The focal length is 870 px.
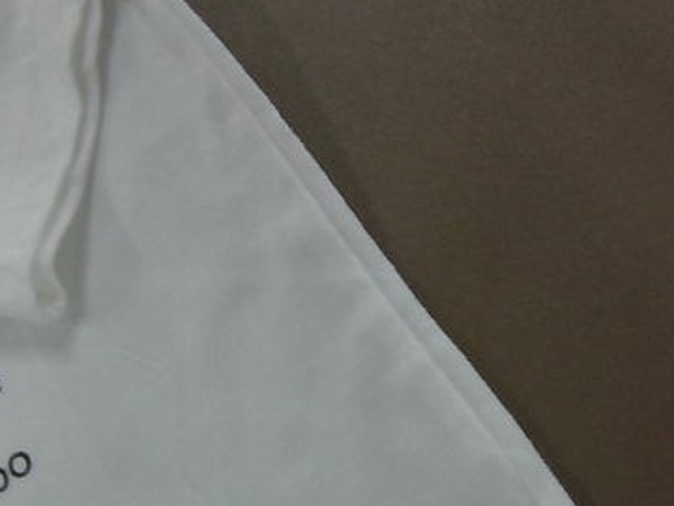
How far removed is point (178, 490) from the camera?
210 mm

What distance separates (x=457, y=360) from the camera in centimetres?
20.0

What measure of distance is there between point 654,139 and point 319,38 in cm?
8.6

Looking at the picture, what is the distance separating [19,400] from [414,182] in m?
0.116

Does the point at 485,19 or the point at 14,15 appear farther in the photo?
the point at 14,15

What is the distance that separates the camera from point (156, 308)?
0.720ft

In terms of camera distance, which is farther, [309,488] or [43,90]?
[43,90]

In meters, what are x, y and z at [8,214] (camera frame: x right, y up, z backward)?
(-0.088, 0.010, -0.232)

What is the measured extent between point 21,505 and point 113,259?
0.067 meters

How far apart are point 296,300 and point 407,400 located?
3.6 centimetres

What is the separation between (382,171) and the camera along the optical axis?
0.701 feet

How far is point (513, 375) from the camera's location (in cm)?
19.9

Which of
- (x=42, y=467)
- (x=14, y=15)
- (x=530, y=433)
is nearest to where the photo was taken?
(x=530, y=433)

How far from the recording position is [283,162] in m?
0.218

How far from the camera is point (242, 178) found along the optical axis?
0.721 ft

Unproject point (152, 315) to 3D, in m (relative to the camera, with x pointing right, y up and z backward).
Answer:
(-0.047, -0.016, -0.219)

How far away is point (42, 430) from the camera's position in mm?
221

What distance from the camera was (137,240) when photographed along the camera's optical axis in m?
0.223

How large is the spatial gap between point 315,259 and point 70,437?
0.078 metres

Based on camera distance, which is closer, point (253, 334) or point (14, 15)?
point (253, 334)

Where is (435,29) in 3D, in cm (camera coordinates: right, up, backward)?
(2.4, 5.5, -21.6)

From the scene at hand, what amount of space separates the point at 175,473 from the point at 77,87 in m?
0.105

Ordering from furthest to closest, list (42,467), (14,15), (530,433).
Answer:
1. (14,15)
2. (42,467)
3. (530,433)
